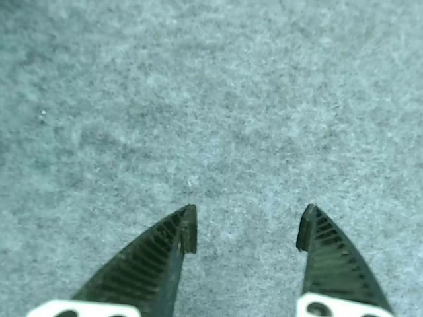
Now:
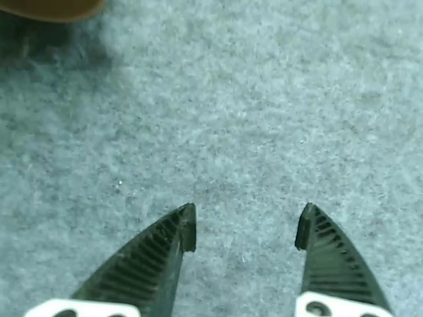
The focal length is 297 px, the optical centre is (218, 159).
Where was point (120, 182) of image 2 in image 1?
[43, 112]
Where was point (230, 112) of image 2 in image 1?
[159, 21]
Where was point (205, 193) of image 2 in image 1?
[141, 118]
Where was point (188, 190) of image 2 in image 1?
[121, 115]
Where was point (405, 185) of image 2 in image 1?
[362, 92]
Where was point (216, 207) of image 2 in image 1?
[155, 132]
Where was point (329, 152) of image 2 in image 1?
[277, 61]
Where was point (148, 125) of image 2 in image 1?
[64, 43]
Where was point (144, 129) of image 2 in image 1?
[60, 48]
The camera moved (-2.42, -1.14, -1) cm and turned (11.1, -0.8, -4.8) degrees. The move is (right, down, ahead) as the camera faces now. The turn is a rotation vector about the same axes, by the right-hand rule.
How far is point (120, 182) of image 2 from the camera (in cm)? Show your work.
In image 1: (43, 112)
Lens distortion: small
Without the rotation = (43, 112) rotated by (-11.1, 0.8, 4.8) degrees = (53, 156)
Parallax in x = 53 - 120 = -67 px
Pixels from centre = 53 - 218 = -165 px
Depth = (focal length × move right - pixels from centre × move ahead) / parallax = (297 × (-2.42) - (-165) × (-1)) / (-67) = (-718.74 - 165) / (-67) = -883.74 / (-67) = 13.2 cm
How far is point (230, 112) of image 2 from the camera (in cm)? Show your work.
In image 1: (159, 21)
Lens distortion: small
Without the rotation = (159, 21) rotated by (-11.1, 0.8, 4.8) degrees = (176, 82)
Parallax in x = 176 - 230 = -54 px
Pixels from centre = 176 - 218 = -42 px
Depth = (focal length × move right - pixels from centre × move ahead) / parallax = (297 × (-2.42) - (-42) × (-1)) / (-54) = (-718.74 - 42) / (-54) = -760.74 / (-54) = 14.1 cm
